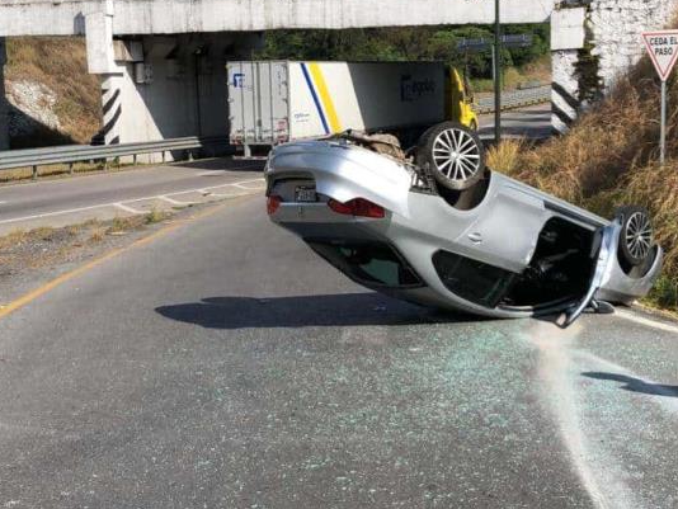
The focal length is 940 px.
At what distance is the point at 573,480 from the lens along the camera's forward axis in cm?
465

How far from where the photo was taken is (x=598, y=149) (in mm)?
15433

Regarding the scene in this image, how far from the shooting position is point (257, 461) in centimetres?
501

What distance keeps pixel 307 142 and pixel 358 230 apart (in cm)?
75

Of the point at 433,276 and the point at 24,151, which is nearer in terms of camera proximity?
the point at 433,276

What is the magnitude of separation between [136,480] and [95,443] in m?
0.68

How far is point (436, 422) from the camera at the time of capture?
5540 mm

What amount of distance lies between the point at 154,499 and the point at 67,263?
28.5ft

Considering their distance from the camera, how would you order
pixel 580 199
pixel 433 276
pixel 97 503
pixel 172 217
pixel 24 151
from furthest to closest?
pixel 24 151, pixel 172 217, pixel 580 199, pixel 433 276, pixel 97 503

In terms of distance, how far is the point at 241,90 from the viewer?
29335 millimetres

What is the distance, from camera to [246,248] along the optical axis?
13.6m

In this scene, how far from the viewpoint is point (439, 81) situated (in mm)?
39793

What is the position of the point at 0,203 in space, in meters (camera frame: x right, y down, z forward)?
(-7.96, -1.20, 21.97)

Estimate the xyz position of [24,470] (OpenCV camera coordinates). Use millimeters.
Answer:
(-1691, 1161, 5007)

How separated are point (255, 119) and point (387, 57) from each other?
4985 centimetres

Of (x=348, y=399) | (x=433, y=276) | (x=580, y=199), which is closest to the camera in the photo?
(x=348, y=399)

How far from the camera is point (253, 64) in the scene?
29078mm

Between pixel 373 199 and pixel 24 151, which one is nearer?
pixel 373 199

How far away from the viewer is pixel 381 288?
7.70 metres

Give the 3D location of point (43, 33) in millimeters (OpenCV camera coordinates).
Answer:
(-10898, -8156, 34648)

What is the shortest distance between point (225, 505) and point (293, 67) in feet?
83.2

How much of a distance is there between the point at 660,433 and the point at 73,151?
2782cm
